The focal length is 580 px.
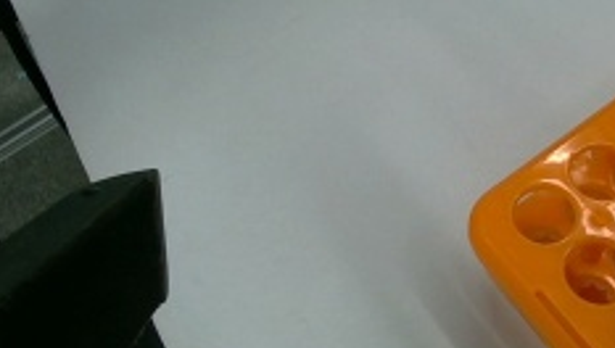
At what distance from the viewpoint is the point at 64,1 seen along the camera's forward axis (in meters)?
0.39

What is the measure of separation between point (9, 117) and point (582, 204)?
4.835ft

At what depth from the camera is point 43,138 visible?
4.404ft

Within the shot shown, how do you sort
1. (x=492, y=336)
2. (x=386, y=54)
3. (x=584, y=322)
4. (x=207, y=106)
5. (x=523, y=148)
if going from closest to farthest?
1. (x=584, y=322)
2. (x=492, y=336)
3. (x=523, y=148)
4. (x=386, y=54)
5. (x=207, y=106)

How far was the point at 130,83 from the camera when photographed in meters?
0.33

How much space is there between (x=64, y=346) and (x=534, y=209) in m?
0.14

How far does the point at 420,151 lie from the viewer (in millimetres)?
245

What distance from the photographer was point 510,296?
163 mm

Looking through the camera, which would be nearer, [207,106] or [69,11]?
[207,106]

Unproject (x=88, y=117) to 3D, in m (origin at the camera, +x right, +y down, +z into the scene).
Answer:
(-0.116, -0.031, 0.324)

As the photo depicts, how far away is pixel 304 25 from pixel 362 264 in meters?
0.14

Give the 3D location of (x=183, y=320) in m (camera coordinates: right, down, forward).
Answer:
(-0.049, 0.059, 0.245)

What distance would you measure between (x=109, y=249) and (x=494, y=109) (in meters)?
0.20

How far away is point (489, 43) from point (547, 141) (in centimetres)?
6.1

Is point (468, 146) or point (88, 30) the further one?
point (88, 30)

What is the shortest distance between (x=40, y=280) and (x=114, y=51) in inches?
11.88

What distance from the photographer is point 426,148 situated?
0.24 m

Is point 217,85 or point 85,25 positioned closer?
point 217,85

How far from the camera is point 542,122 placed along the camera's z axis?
0.763 ft

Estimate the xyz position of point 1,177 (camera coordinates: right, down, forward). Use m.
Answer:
(-0.650, 0.006, 1.320)

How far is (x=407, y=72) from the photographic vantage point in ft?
0.88

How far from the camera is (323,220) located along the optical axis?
245mm

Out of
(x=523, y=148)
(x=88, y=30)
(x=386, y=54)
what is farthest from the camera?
(x=88, y=30)
